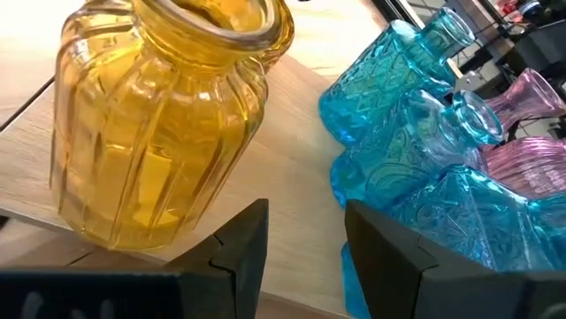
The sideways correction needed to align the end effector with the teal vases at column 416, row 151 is 2.3 in right.
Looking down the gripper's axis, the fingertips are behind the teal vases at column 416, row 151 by 1.7 in.
